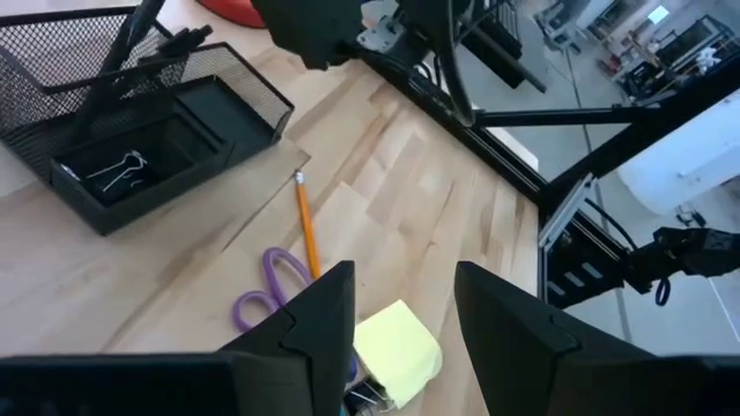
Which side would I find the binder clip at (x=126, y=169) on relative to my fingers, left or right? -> left
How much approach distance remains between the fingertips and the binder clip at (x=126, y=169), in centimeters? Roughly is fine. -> 20
